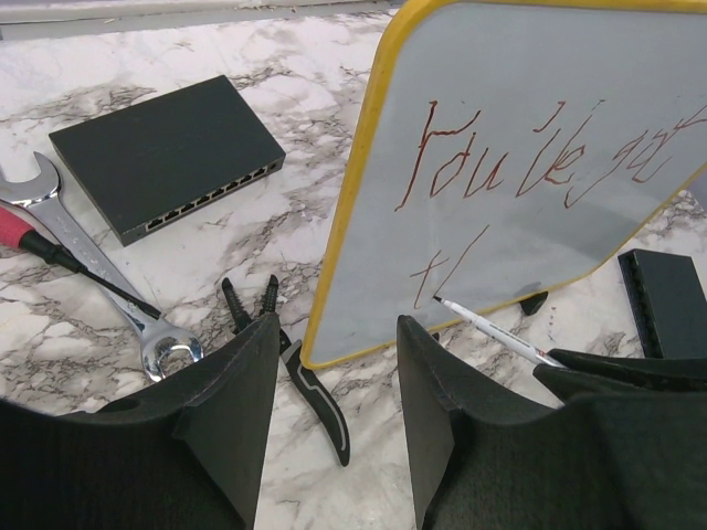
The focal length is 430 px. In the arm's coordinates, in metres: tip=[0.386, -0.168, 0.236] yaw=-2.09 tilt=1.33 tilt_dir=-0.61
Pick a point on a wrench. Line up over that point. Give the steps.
Wrench: at (35, 195)
Where the gripper would land: (257, 406)
Offset right in the image ≈ -0.183 m
Offset up in the image ≈ 0.145 m
Image right, in the arm's axes = (cos(yaw), sin(yaw)) = (cos(-2.09), sin(-2.09)) = (-0.496, -0.868)
Image up, in the arm's axes = (-sin(yaw), cos(yaw)) = (0.868, -0.496)
Move = offset right × image right + offset up × image up = -0.183 × (-0.496, -0.868) + 0.145 × (0.868, -0.496) = (0.217, 0.087) m
Goal = tip + move = (0.386, -0.168) + (0.217, 0.087) = (0.603, -0.081) m
Length of the move = √(0.217² + 0.087²) = 0.234 m
Lined up before moving (within 0.02 m)? 0.234 ≥ 0.02, so no
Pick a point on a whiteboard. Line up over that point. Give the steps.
Whiteboard: at (526, 133)
Where the gripper would land: (257, 406)
Offset right in the image ≈ 0.092 m
Offset up in the image ≈ 0.105 m
Image right, in the arm's axes = (cos(yaw), sin(yaw)) = (cos(-2.09), sin(-2.09)) = (-0.496, -0.868)
Image up, in the arm's axes = (-sin(yaw), cos(yaw)) = (0.868, -0.496)
Move = offset right × image right + offset up × image up = 0.092 × (-0.496, -0.868) + 0.105 × (0.868, -0.496) = (0.046, -0.132) m
Goal = tip + move = (0.386, -0.168) + (0.046, -0.132) = (0.432, -0.300) m
Length of the move = √(0.046² + (-0.132)²) = 0.140 m
Lined up before moving (within 0.02 m)? 0.140 ≥ 0.02, so no
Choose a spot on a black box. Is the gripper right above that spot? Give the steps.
Black box: at (152, 160)
Where the gripper would land: (257, 406)
Offset right in the image ≈ -0.106 m
Offset up in the image ≈ 0.186 m
Image right, in the arm's axes = (cos(yaw), sin(yaw)) = (cos(-2.09), sin(-2.09)) = (-0.496, -0.868)
Image up, in the arm's axes = (-sin(yaw), cos(yaw)) = (0.868, -0.496)
Move = offset right × image right + offset up × image up = -0.106 × (-0.496, -0.868) + 0.186 × (0.868, -0.496) = (0.214, 0.000) m
Goal = tip + move = (0.386, -0.168) + (0.214, 0.000) = (0.600, -0.168) m
Length of the move = √(0.214² + 0.000²) = 0.214 m
Lined up (within 0.02 m)? 0.214 ≥ 0.02, so no
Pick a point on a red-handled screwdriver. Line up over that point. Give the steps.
Red-handled screwdriver: at (18, 234)
Where the gripper would land: (257, 406)
Offset right in the image ≈ -0.182 m
Offset up in the image ≈ 0.107 m
Image right, in the arm's axes = (cos(yaw), sin(yaw)) = (cos(-2.09), sin(-2.09)) = (-0.496, -0.868)
Image up, in the arm's axes = (-sin(yaw), cos(yaw)) = (0.868, -0.496)
Move = offset right × image right + offset up × image up = -0.182 × (-0.496, -0.868) + 0.107 × (0.868, -0.496) = (0.183, 0.105) m
Goal = tip + move = (0.386, -0.168) + (0.183, 0.105) = (0.569, -0.063) m
Length of the move = √(0.183² + 0.105²) = 0.211 m
Lined up before moving (within 0.02 m)? 0.211 ≥ 0.02, so no
